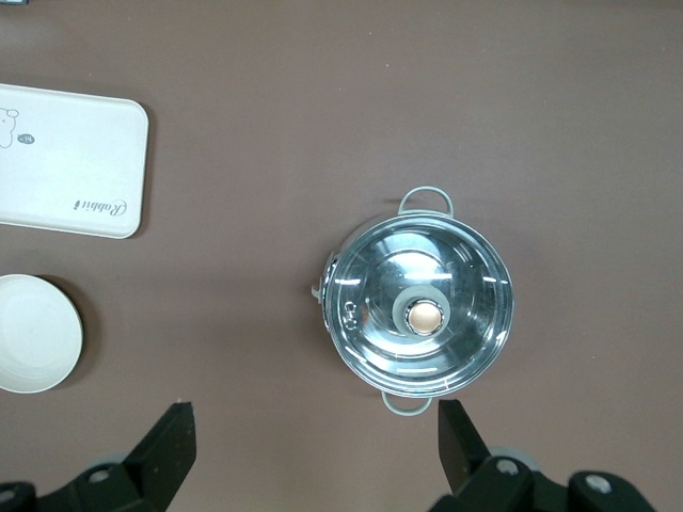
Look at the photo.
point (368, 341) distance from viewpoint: 58.2 cm.
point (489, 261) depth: 53.9 cm.
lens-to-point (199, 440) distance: 70.2 cm.
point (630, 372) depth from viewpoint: 66.7 cm.
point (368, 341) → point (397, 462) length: 26.1 cm.
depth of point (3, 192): 66.9 cm.
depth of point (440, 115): 64.1 cm.
